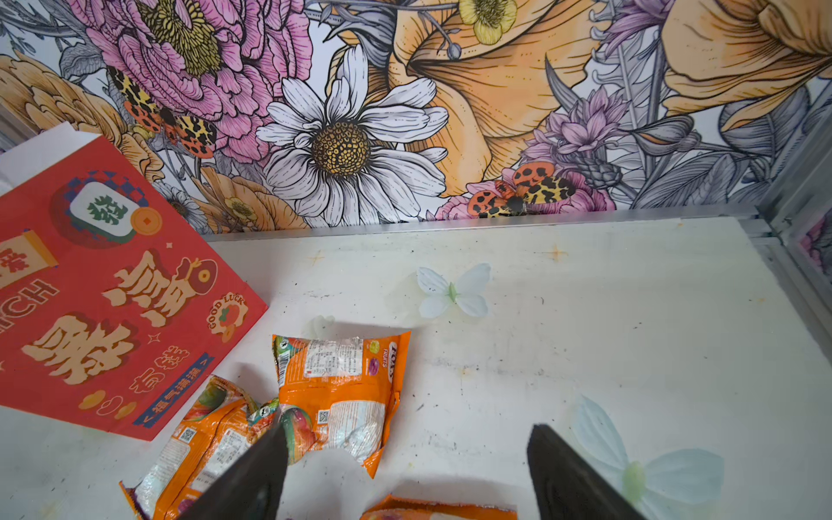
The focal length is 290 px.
Question: In the camera image, does the pale butterfly decal at pixel 677,481 fail to be on the gripper's left?
Answer: yes

Question: After releasing the packet at pixel 339,380, which way in the camera image should the wrist move to get to the pale butterfly decal at pixel 677,481, right or left?
Answer: right

